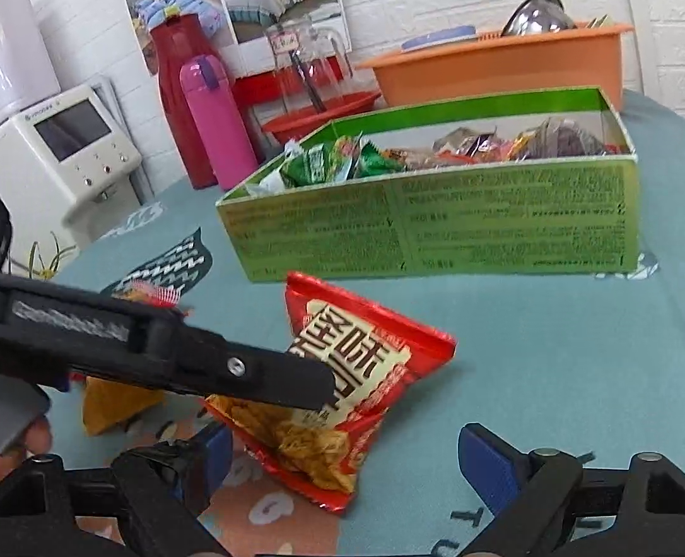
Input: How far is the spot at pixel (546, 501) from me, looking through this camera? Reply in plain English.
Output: Around 6.9 cm.
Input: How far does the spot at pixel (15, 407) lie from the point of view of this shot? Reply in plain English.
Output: Looks like 13.9 cm.
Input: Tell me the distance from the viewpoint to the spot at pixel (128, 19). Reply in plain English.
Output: Around 74.7 cm.
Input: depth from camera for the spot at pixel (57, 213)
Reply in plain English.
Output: Somewhere near 74.1 cm.
